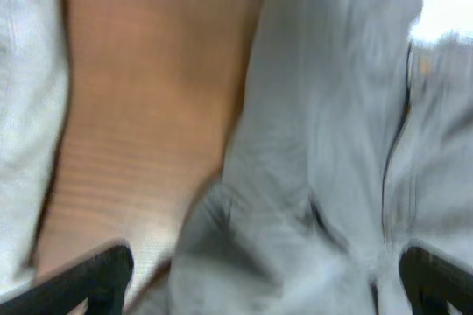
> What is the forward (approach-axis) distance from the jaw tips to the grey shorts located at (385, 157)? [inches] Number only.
8.2
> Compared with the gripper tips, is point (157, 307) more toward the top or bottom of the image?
bottom
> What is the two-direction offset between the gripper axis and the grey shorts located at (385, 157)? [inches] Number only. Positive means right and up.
[+5.1, -2.5]
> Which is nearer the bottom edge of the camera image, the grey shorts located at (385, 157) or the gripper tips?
the gripper tips
